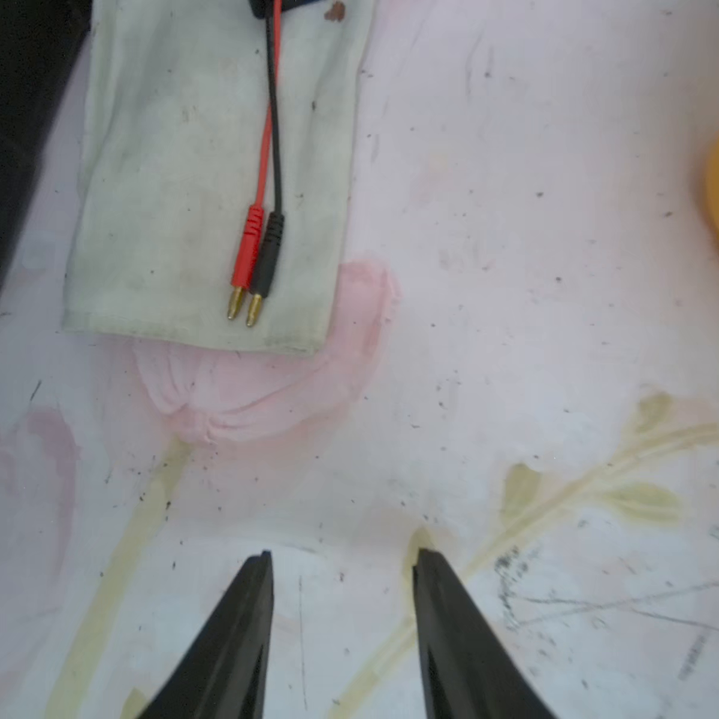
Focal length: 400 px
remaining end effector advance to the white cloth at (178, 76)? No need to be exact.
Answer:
0.14m
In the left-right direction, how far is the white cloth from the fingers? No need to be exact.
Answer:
0.07m left
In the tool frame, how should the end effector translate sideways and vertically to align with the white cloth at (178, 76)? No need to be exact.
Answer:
0.07m left; 0.11m up
